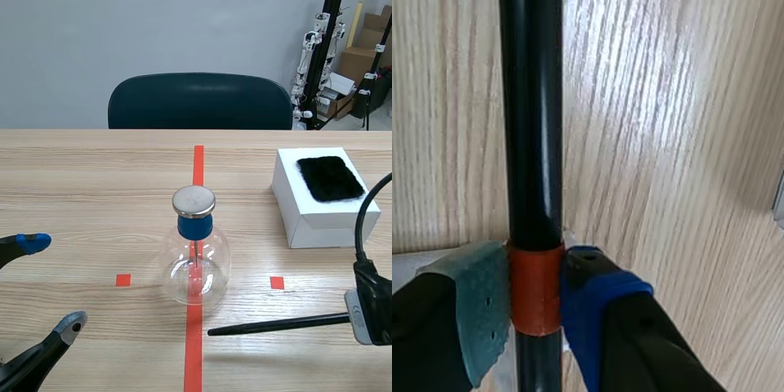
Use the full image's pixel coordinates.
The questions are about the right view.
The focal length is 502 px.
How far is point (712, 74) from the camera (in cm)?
18.2
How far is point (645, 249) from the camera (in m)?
0.220
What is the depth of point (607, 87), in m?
0.170
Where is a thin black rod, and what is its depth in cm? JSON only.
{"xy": [532, 97], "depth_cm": 9.1}
